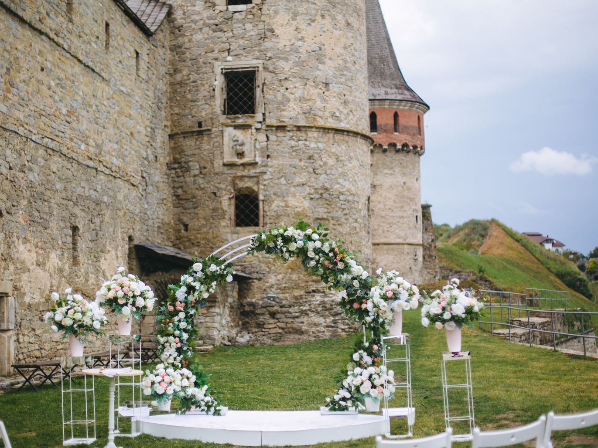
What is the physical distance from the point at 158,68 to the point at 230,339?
8.06m

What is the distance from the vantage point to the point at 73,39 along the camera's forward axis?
15.8 meters

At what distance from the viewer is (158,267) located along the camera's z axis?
19.2 metres

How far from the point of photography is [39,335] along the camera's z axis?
13745 millimetres

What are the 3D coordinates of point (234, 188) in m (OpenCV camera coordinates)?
(-1.86, -1.01, 20.76)

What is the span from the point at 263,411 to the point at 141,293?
2311 millimetres

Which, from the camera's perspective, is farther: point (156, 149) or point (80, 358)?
point (156, 149)

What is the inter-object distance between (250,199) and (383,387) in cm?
1238

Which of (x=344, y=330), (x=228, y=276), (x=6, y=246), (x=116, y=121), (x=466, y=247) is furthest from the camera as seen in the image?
(x=466, y=247)

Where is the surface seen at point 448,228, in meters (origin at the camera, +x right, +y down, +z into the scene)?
(12.56, 0.35, 61.06)

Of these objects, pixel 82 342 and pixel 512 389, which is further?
pixel 512 389

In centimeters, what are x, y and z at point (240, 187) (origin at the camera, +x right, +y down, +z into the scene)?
(-170, -105, 2075)

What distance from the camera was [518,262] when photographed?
46864 millimetres

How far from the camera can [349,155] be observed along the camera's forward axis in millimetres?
21613

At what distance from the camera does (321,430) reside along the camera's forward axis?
8.44 meters

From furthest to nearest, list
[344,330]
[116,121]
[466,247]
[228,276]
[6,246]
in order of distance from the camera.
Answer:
[466,247] > [344,330] > [116,121] > [6,246] > [228,276]

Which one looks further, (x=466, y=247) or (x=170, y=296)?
(x=466, y=247)

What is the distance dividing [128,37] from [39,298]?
804 centimetres

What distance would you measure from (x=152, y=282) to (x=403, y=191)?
1768 centimetres

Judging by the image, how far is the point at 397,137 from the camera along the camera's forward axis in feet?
112

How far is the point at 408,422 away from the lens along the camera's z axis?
8.97 meters

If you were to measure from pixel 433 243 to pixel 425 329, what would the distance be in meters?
16.0

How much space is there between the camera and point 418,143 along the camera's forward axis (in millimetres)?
35068
